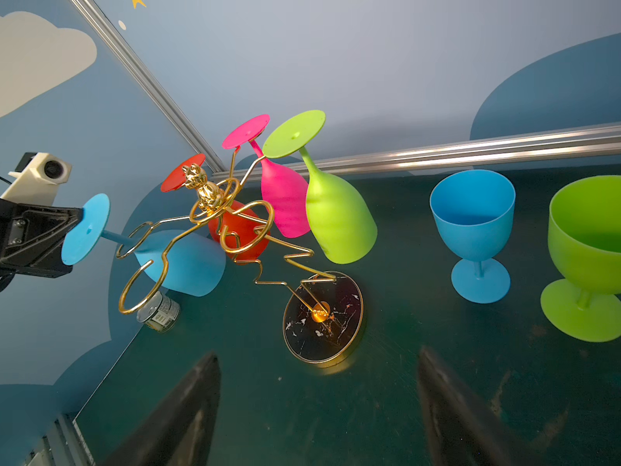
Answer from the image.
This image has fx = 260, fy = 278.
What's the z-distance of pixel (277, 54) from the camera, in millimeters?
~515 mm
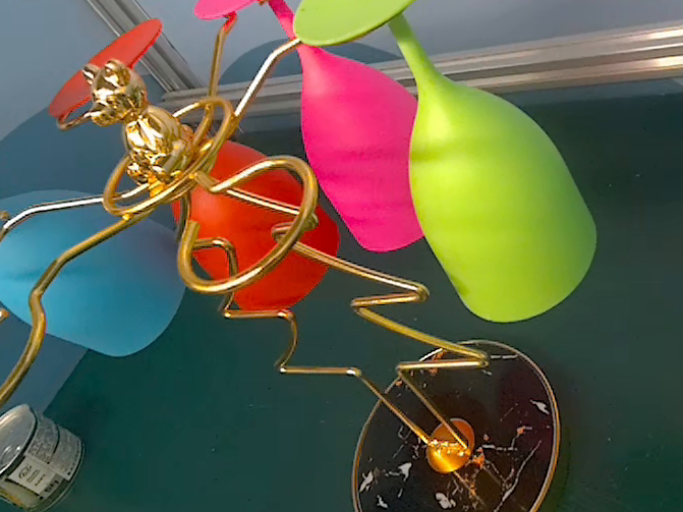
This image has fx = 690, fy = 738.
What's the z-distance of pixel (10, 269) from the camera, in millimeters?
~344 mm
